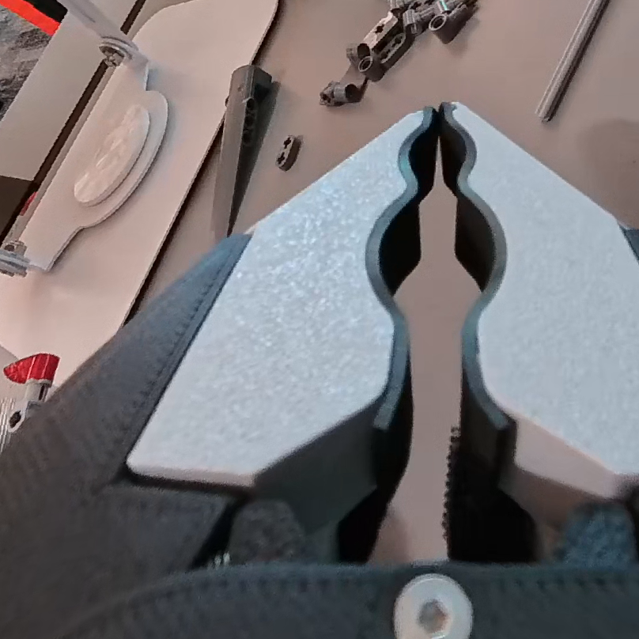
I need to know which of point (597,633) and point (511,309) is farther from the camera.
Point (511,309).
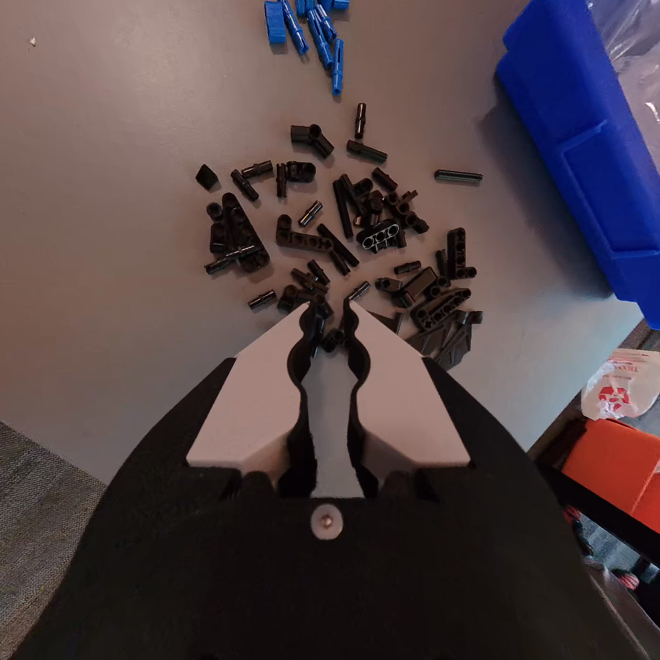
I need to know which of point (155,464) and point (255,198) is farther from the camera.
Point (255,198).
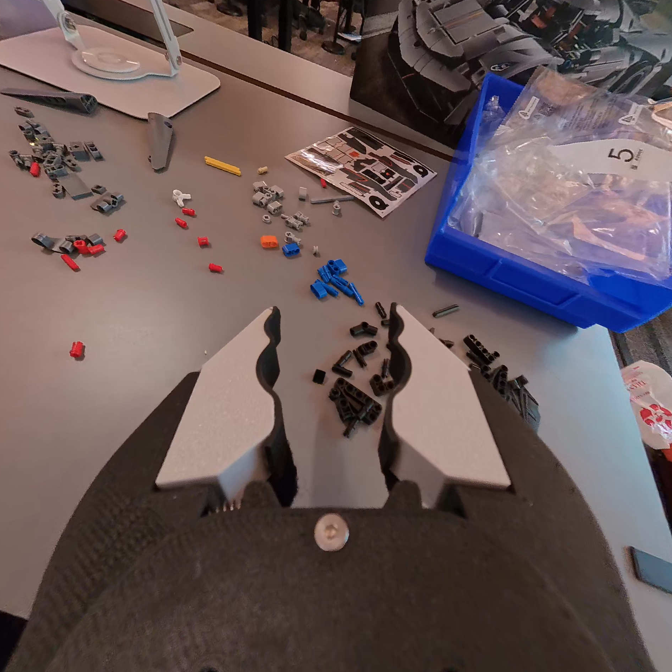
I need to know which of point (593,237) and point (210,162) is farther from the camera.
Point (210,162).
